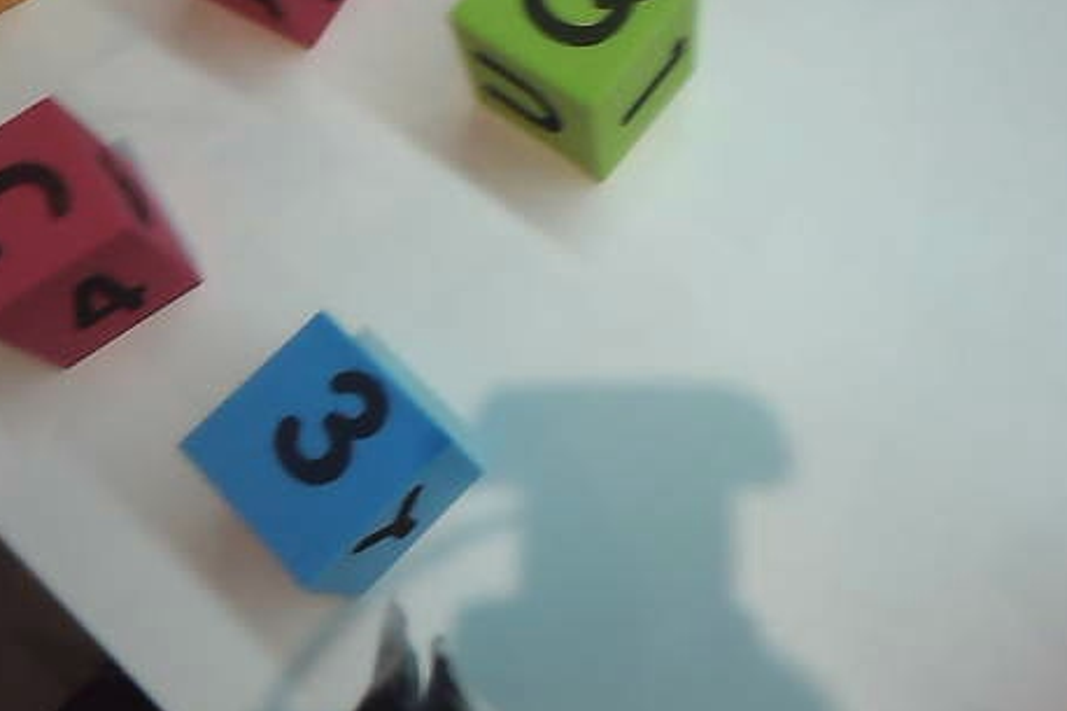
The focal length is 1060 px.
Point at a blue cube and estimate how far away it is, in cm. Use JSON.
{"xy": [336, 458], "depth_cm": 26.3}
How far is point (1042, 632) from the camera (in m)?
0.279
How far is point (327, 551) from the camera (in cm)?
25.5
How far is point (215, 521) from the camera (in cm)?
31.2
